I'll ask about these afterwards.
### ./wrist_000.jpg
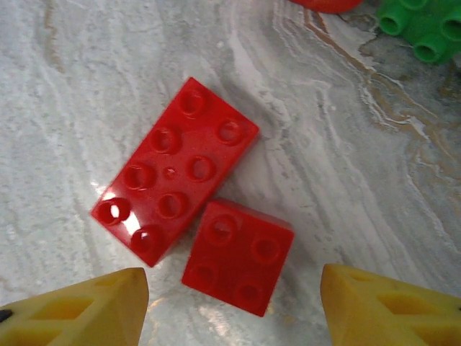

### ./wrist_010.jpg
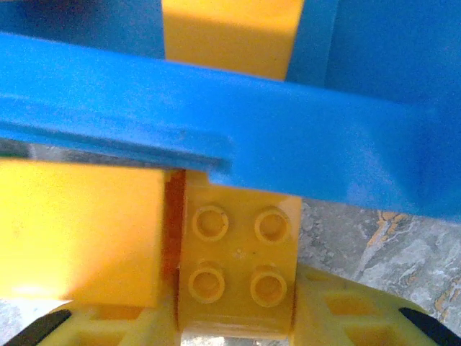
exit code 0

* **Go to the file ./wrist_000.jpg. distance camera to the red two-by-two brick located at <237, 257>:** 3.8 in
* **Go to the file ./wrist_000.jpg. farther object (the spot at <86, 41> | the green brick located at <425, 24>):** The spot at <86, 41>
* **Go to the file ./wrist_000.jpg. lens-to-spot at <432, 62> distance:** 4.2 in
